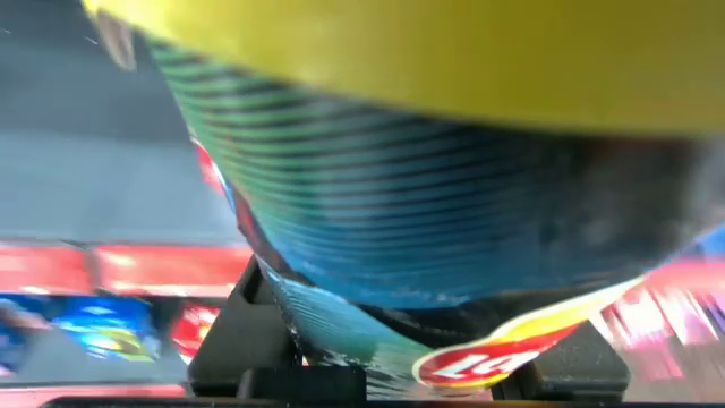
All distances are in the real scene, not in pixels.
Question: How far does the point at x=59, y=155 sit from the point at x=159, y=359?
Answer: Looks like 40.6 centimeters.

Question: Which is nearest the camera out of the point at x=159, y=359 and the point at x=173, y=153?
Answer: The point at x=173, y=153 is closer to the camera.

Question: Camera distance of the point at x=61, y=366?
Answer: I'd say 58.5 centimeters.

